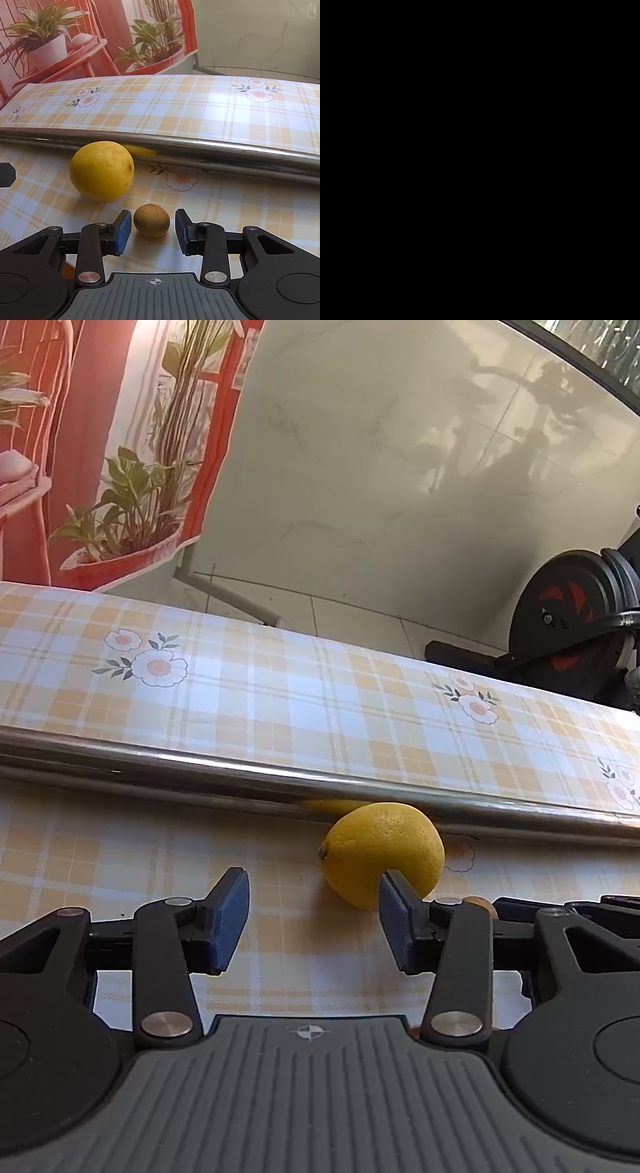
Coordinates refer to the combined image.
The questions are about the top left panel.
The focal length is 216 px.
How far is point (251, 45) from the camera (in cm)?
99.7
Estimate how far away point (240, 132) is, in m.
0.223
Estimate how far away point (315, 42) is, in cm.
79.8
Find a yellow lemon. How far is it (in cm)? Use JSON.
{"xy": [101, 170], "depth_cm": 17.4}
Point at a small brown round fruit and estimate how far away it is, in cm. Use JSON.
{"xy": [152, 220], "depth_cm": 16.0}
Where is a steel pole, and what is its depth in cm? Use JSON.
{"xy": [220, 149], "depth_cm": 17.9}
